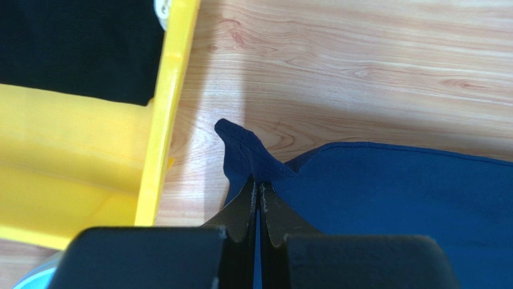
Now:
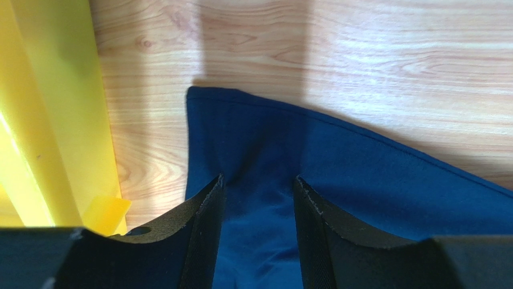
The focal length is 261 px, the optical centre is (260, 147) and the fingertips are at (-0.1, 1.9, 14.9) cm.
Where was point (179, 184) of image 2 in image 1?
[210, 151]
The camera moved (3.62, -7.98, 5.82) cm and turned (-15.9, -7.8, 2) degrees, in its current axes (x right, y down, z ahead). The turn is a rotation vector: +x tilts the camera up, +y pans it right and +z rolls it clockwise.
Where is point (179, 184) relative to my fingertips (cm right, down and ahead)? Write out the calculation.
In image 1: (210, 151)
Lens distortion: small
Without the rotation = (210, 151) rotated by (15.9, 7.8, -2) degrees = (244, 79)
Disparity in y = 79 - 184 = -105 px
Pixels from centre = 79 - 147 = -68 px
Depth = (focal length × move down - pixels from centre × move ahead) / disparity = (261 × (-7.98) - (-68) × 5.82) / (-105) = (-2082.78 - (-395.76)) / (-105) = -1687.02 / (-105) = 16.1 cm
Right of the camera = (x - centre x) × depth / focal length = (179 - 260) × 16.1 / 261 = -5.0 cm
Down from the camera = (y - centre y) × depth / focal length = (184 - 147) × 16.1 / 261 = 2.3 cm
Offset = (right, down, depth) - fingertips = (-5.0, 2.3, 16.1) - (-0.1, 1.9, 14.9) = (-4.9, 0.4, 1.2) cm
Between the fingers? maybe
